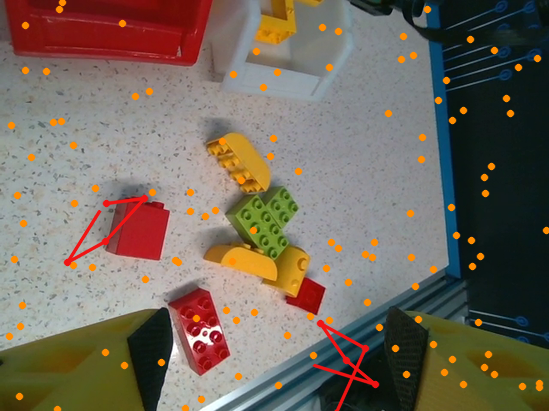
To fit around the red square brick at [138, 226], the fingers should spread 4 centimetres.
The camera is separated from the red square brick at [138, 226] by 24 centimetres.
